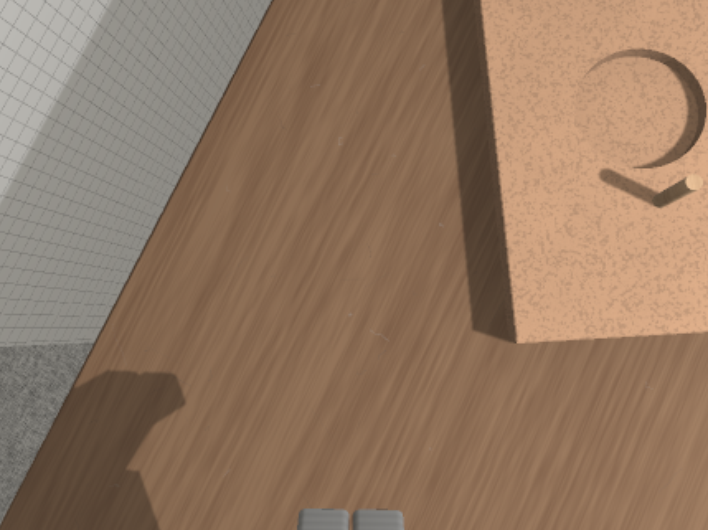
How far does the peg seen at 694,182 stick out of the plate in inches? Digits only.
1.1
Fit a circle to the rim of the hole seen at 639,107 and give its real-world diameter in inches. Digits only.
1.8
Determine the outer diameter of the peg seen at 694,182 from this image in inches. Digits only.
0.2
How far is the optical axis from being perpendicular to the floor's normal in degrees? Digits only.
81
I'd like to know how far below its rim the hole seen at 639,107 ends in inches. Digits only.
0.3
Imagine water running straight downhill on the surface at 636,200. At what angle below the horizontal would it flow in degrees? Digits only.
0
